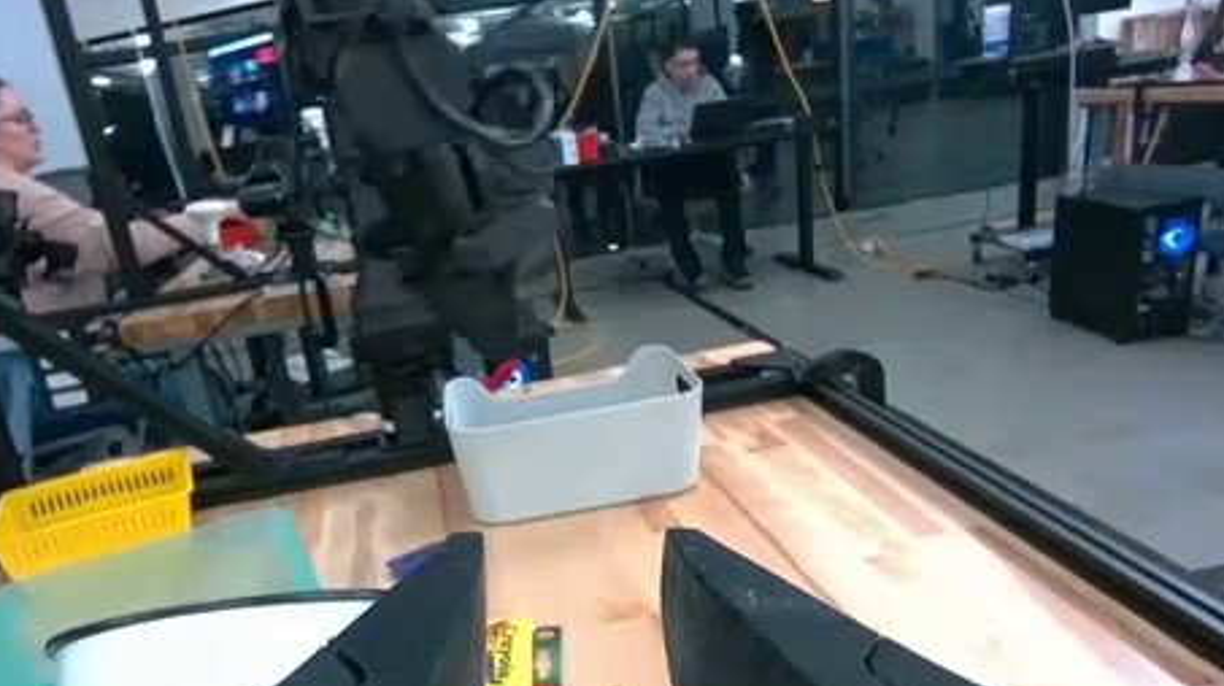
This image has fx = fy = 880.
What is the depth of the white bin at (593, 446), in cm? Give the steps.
Real size ≈ 18.8 cm
Edge pixels: (454, 456), (702, 413)
Size in the image = √((702 − 454)² + (456 − 413)²) = 252 px
Distance = focal length × real size ÷ size in the image = 880 × 18.8 ÷ 252 = 65.7 cm
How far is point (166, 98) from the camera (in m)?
2.968
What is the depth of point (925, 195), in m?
4.820
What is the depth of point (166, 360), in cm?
177.4
